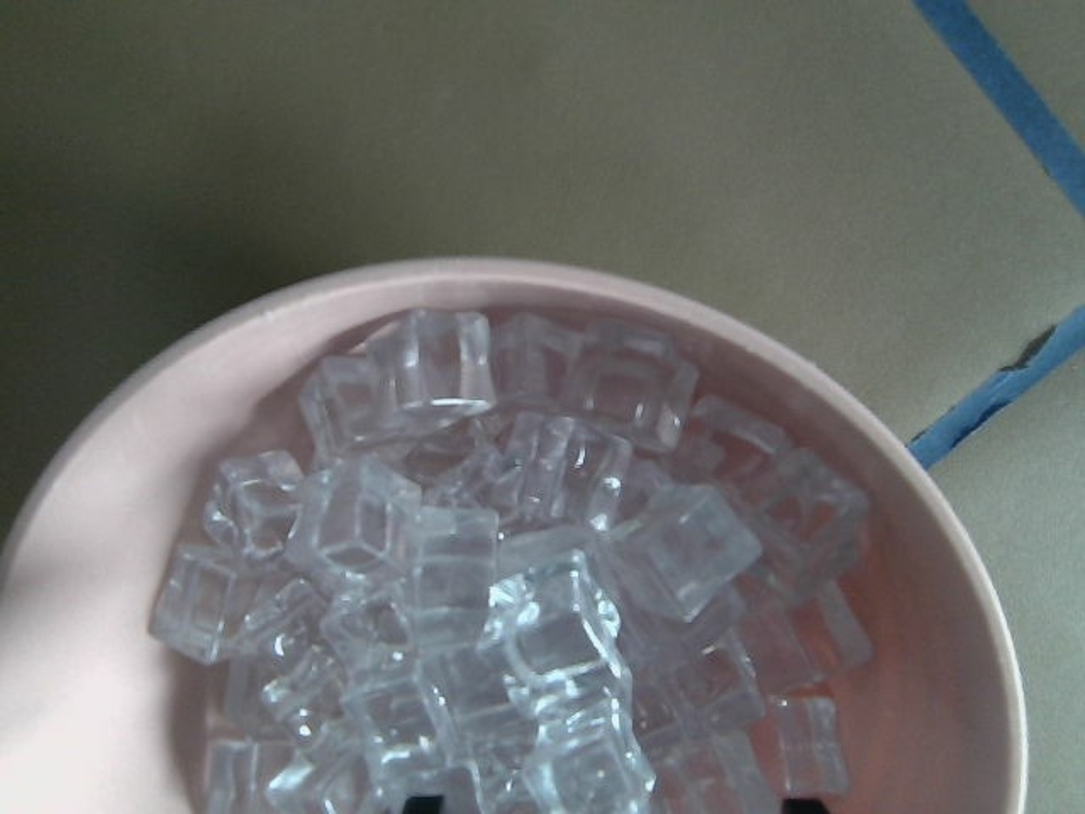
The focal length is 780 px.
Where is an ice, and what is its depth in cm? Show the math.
Location: (631, 380)
Edge pixels: (577, 359), (687, 404)
Span in the image = sqrt((687 - 577)^2 + (404 - 359)^2) = 119 px
True span: about 2.7 cm
Distance from the camera = focal length * true span / span in the image = 780 * 2.7 / 119 = 17.7 cm
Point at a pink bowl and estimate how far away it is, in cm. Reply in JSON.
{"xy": [104, 733], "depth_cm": 18.5}
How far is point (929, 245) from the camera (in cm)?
22.1
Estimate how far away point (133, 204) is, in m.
0.229
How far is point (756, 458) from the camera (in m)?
0.175
